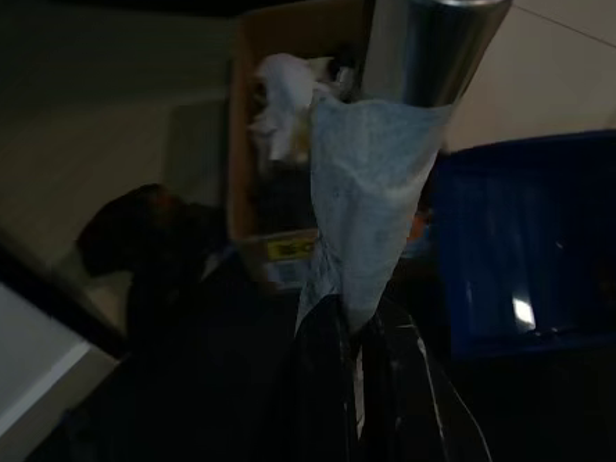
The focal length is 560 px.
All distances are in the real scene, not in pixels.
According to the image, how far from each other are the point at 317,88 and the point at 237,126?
122mm

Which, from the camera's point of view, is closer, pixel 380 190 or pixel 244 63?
pixel 380 190

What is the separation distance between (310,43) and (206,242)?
0.34 m

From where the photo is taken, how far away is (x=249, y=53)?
82.1 cm

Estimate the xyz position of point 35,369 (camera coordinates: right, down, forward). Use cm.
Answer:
(-32.5, 16.6, 65.5)

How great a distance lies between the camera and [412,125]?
0.07 m

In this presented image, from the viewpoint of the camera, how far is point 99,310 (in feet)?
2.50

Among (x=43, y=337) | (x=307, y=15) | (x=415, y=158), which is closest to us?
(x=415, y=158)

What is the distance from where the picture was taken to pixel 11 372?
24.74 inches

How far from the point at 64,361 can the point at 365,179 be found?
701 millimetres

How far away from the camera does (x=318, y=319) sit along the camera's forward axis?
0.08m

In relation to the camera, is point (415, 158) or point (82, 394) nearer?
point (415, 158)

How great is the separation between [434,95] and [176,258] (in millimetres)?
700

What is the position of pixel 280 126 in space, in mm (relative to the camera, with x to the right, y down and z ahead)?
(-36, -139, 753)

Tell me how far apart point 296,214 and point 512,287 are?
0.27 metres

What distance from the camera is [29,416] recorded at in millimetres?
662

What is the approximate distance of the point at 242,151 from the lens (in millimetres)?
730

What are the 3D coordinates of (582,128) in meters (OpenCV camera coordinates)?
(0.408, -0.153, 0.821)

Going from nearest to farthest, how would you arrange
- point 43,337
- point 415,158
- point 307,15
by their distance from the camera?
1. point 415,158
2. point 43,337
3. point 307,15

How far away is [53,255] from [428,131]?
0.84 m

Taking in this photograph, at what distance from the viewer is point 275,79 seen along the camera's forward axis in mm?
770

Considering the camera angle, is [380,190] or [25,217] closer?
[380,190]

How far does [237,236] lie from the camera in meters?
0.64
